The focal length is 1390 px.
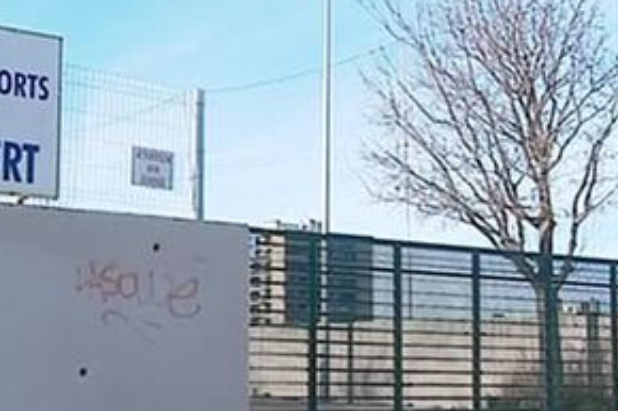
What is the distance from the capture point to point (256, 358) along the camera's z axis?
14.9 metres

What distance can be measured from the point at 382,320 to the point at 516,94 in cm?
984

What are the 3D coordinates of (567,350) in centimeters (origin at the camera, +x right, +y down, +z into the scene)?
(330, 185, 1803)

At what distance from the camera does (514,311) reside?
17469 mm

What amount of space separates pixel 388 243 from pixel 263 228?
171 centimetres

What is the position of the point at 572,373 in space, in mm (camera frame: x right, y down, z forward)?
(3350, 2151, 18025)

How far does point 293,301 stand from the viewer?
1529cm

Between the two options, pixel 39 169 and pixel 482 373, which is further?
pixel 482 373

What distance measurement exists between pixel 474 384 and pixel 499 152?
28.6 feet

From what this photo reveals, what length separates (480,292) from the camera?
17051 mm

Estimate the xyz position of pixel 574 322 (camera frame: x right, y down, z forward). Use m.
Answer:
(3.40, 1.51, 18.13)

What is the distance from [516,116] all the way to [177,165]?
1113 cm

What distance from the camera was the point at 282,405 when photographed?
15124mm

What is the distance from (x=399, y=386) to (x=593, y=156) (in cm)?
965

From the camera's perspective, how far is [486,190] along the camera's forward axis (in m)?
24.7

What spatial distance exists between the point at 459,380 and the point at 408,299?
4.21 feet

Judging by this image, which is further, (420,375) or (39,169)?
(420,375)

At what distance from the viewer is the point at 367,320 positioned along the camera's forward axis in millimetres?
15855

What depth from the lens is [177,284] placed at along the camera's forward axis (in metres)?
14.4

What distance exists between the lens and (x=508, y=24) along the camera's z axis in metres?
25.0
